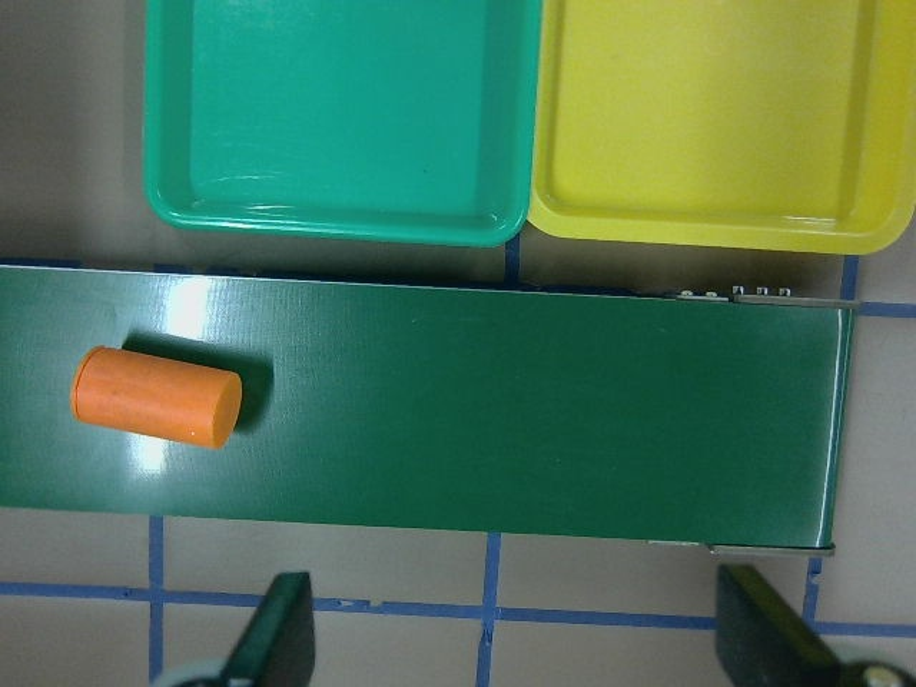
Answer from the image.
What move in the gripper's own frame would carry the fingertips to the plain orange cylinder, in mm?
left by 203 millimetres, then up by 7 millimetres, then forward by 219 millimetres
